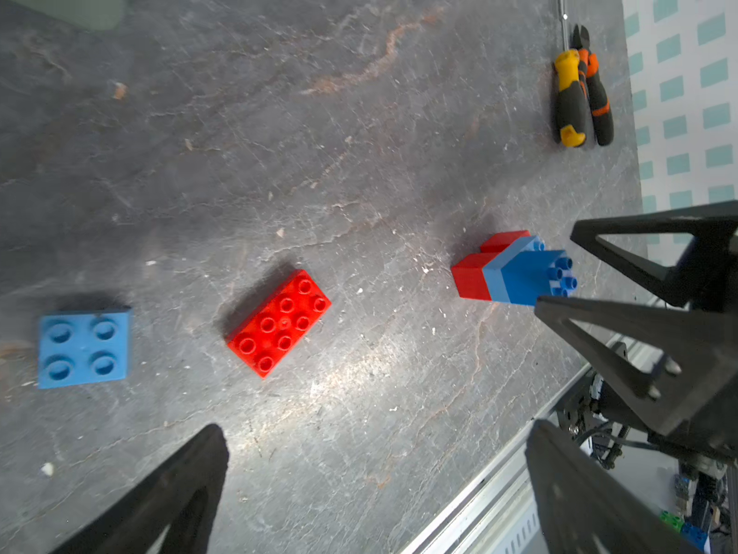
Now find how far the spot at pixel (64,37) is from the spot at pixel (348,520). Use inches. No need to be exact. Leave out the unit. 14
distance camera the spot at pixel (64,37)
Use inches. No need to be exact. Leave out the unit. 6
I'd like to know which is nearer the camera: the spot at pixel (322,408) or the spot at pixel (160,165). spot at pixel (160,165)
How far are the spot at pixel (160,165) and the spot at pixel (489,505) from each other? Use inches. No need to be exact. Leave out the unit. 17
Could you estimate how far the spot at pixel (348,520) is from the camera? Use inches. No need to be exact. Leave out the unit. 10
What's the camera's distance to the spot at pixel (308,137)? Use inches. No need to be exact. Leave out the unit. 9
What is the depth value of the spot at pixel (222,112)? Use inches. No need to be exact. Leave out the unit. 8
